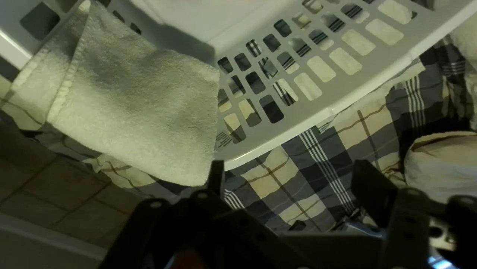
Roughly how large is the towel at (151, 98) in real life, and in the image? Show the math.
True size ≈ 22.0 cm
Endpoints: (34, 56), (216, 122)
Apparent size = √((216 − 34)² + (122 − 56)²) = 194 px
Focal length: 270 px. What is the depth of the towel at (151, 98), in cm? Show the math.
Distance from the camera = focal length × true size ÷ apparent size = 270 × 22.0 ÷ 194 = 30.6 cm
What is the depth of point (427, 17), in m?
0.358
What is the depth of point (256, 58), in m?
0.492
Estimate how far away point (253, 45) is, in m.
0.514
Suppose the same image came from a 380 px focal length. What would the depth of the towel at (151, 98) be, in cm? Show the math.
Distance from the camera = focal length × true size ÷ apparent size = 380 × 22.0 ÷ 194 = 43.1 cm
